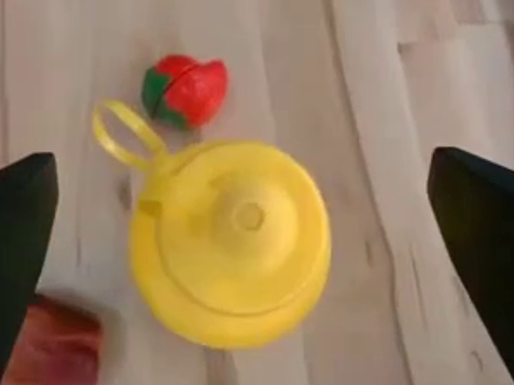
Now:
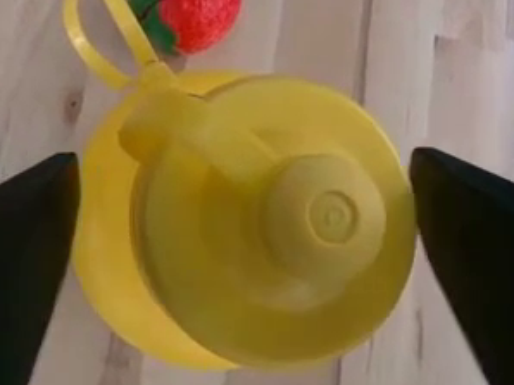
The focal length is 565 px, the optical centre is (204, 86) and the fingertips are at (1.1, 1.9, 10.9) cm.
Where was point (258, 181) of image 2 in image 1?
[209, 211]
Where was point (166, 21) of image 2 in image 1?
[173, 108]
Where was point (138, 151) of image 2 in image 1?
[152, 211]
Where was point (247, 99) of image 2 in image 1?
[200, 166]
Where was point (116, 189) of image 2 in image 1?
[148, 240]
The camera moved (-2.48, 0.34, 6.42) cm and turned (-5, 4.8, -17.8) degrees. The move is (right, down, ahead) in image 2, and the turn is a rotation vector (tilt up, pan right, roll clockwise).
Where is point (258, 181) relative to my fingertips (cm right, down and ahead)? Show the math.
Match in image 1: (209, 211)
Lens distortion: small
Without the rotation = (209, 211) rotated by (5, -4.8, 17.8) degrees = (132, 150)
Disparity in x = 132 - 258 = -126 px
Pixels from centre = 132 - 204 = -72 px
Depth = (focal length * move right - pixels from centre * move ahead) / disparity = (565 * (-2.48) - (-72) * 6.42) / (-126) = (-1401.2 - (-462.24)) / (-126) = -938.96 / (-126) = 7.5 cm
Right of the camera = (x - centre x) * depth / focal length = (258 - 204) * 7.5 / 565 = 0.7 cm
Down from the camera = (y - centre y) * depth / focal length = (181 - 86) * 7.5 / 565 = 1.3 cm
Offset = (right, down, depth) - fingertips = (0.7, 1.3, 7.5) - (1.1, 1.9, 10.9) = (-0.4, -0.6, -3.4) cm
Between the fingers? maybe
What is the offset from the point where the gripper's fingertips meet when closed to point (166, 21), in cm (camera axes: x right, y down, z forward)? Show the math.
Match in image 1: (173, 108)
Lens distortion: small
Without the rotation = (173, 108) rotated by (5, -4.8, 17.8) degrees = (128, 41)
Disparity in x = 128 - 166 = -38 px
Pixels from centre = 128 - 204 = -76 px
Depth = (focal length * move right - pixels from centre * move ahead) / disparity = (565 * (-2.48) - (-76) * 6.42) / (-38) = (-1401.2 - (-487.92)) / (-38) = -913.28 / (-38) = 24.0 cm
Right of the camera = (x - centre x) * depth / focal length = (166 - 204) * 24.0 / 565 = -1.6 cm
Down from the camera = (y - centre y) * depth / focal length = (21 - 86) * 24.0 / 565 = -2.8 cm
Offset = (right, down, depth) - fingertips = (-1.6, -2.8, 24.0) - (1.1, 1.9, 10.9) = (-2.7, -4.7, 13.1) cm
Between the fingers? no
